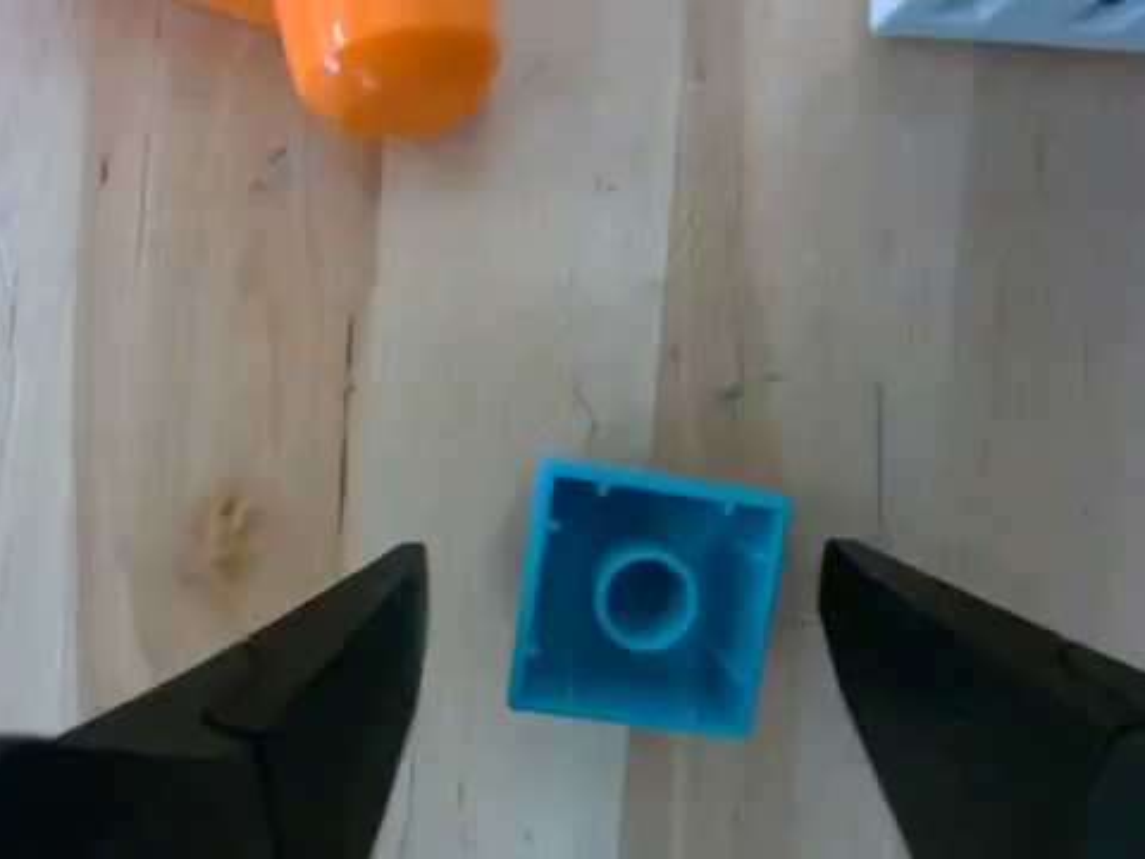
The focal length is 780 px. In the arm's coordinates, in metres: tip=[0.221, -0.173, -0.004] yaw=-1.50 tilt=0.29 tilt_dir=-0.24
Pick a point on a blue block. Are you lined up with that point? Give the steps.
Blue block: at (652, 573)
Spot straight below the gripper: (631, 571)
Offset right in the image ≈ 0.003 m
Offset up in the image ≈ 0.001 m
Image right, in the arm's axes = (cos(yaw), sin(yaw)) = (cos(-1.50), sin(-1.50)) = (0.071, -0.997)
Image up, in the arm's axes = (-sin(yaw), cos(yaw)) = (0.997, 0.071)
Move = offset right * image right + offset up * image up = 0.003 * (0.071, -0.997) + 0.001 * (0.997, 0.071) = (0.001, -0.003) m
Target = tip + move = (0.221, -0.173) + (0.001, -0.003) = (0.222, -0.176) m
Length of the move = sqrt(0.001^2 + (-0.003)^2) = 0.003 m
Lined up (within 0.02 m)? 0.003 < 0.02, so yes
